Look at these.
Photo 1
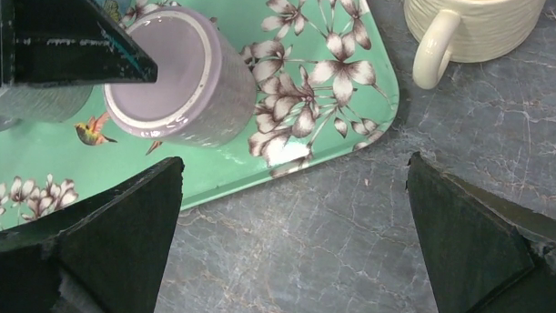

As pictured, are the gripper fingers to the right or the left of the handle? left
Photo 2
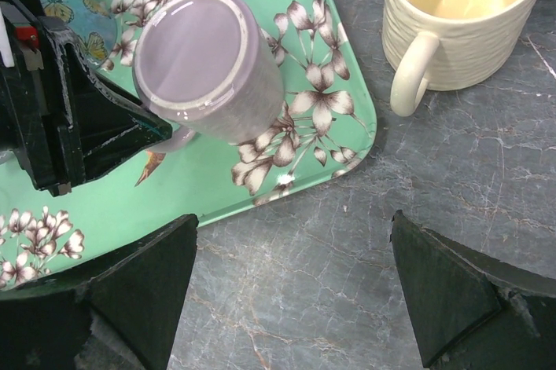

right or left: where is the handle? right
